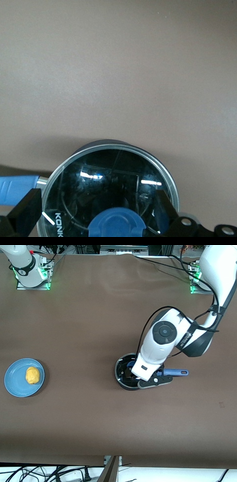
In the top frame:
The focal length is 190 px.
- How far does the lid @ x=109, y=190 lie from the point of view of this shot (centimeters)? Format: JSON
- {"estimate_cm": 21}
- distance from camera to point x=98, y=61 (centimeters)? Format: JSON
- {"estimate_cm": 31}
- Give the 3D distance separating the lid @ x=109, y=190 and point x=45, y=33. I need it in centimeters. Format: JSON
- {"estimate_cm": 25}
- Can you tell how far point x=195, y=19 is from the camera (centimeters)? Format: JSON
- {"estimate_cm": 33}
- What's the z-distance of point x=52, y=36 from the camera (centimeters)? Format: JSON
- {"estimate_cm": 30}
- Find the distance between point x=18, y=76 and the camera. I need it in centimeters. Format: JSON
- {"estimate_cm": 29}
